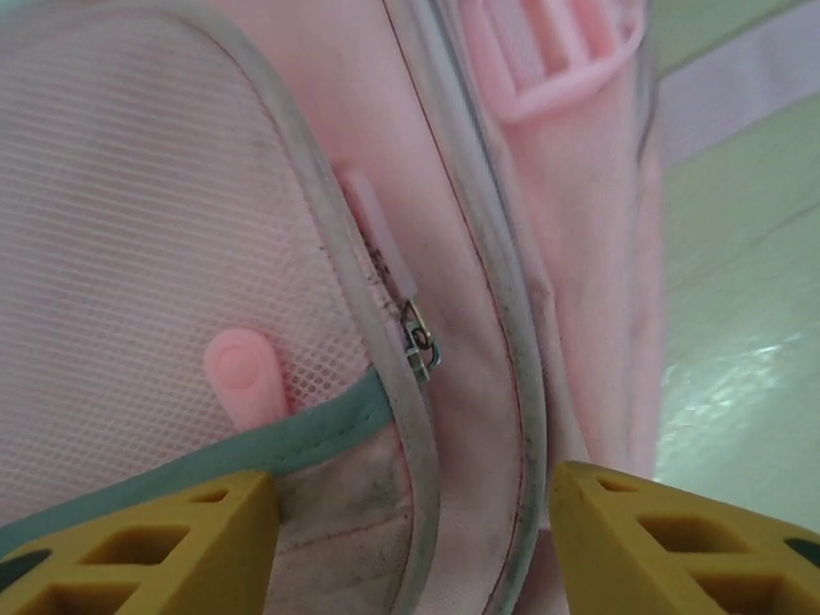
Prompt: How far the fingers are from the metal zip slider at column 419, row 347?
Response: 2.7 centimeters

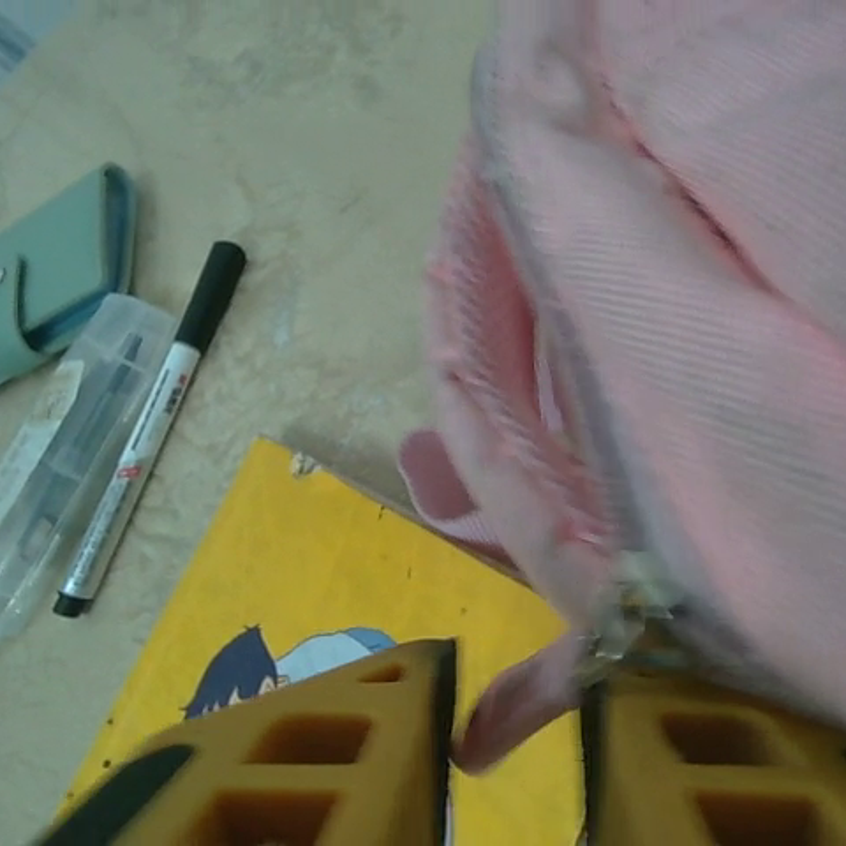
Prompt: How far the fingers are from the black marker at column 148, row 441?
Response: 20.3 centimeters

